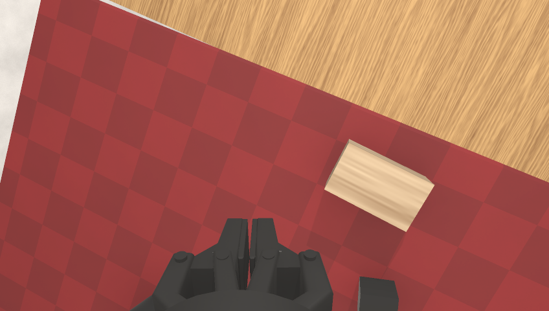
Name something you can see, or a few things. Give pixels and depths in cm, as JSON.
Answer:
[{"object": "cube", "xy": [377, 295], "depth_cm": 18.5}, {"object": "block", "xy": [379, 185], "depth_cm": 17.4}]

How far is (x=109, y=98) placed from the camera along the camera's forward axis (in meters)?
0.226

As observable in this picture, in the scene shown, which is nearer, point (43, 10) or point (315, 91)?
point (315, 91)

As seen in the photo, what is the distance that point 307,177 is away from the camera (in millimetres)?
204

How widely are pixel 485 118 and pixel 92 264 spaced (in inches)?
37.74

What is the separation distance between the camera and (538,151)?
2.877 feet

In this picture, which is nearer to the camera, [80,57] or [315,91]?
[315,91]

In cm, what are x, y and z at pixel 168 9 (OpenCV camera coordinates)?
(-32.6, -44.7, 104.1)

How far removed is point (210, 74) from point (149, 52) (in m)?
0.043

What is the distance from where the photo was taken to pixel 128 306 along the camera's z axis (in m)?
0.245

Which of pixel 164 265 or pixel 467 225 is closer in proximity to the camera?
pixel 467 225

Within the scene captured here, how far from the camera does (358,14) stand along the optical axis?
926 mm

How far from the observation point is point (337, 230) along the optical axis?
20.4 cm

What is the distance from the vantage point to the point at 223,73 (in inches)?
8.12

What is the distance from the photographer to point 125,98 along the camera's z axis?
0.223 meters

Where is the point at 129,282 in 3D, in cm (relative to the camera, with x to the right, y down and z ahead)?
(-10.3, 9.0, 24.2)

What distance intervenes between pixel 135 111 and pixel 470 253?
0.720ft

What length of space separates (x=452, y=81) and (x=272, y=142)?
0.858m
